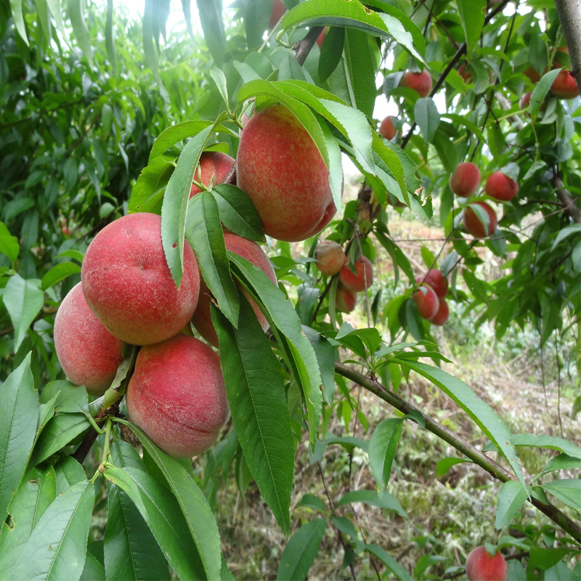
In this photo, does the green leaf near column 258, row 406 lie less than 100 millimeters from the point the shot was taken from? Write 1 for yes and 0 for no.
0

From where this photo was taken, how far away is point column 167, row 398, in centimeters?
Approximately 34.3 centimeters.

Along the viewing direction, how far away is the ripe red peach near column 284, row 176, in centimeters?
I'd say 35.8 centimeters.

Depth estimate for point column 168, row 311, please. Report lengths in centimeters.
33.5 centimeters.

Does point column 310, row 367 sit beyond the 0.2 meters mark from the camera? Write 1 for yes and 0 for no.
1

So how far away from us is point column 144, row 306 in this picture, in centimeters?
Depth: 33.0 centimeters.

